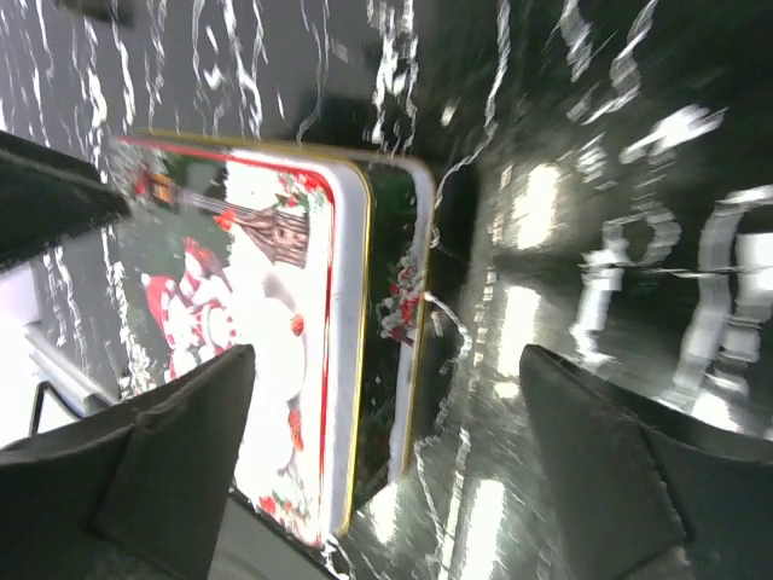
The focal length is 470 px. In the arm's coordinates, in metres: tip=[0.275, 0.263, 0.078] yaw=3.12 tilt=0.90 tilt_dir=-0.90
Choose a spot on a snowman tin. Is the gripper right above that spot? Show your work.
Snowman tin: at (288, 250)
Where the gripper would land: (487, 313)
Error right in the image ~ -0.049 m
Error up in the image ~ 0.030 m
Image right, in the arm's axes = (cos(yaw), sin(yaw)) = (cos(3.12), sin(3.12)) = (-1.000, 0.022)
Image up, in the arm's axes = (-sin(yaw), cos(yaw)) = (-0.022, -1.000)
Move = error right * image right + error up * image up = -0.049 * (-1.000, 0.022) + 0.030 * (-0.022, -1.000) = (0.048, -0.031) m
New position = tip + move = (0.275, 0.263) + (0.048, -0.031) = (0.323, 0.232) m
Distance to move = sqrt(0.048**2 + (-0.031)**2) = 0.057 m
Lined up (within 0.02 m)? 0.057 >= 0.02, so no
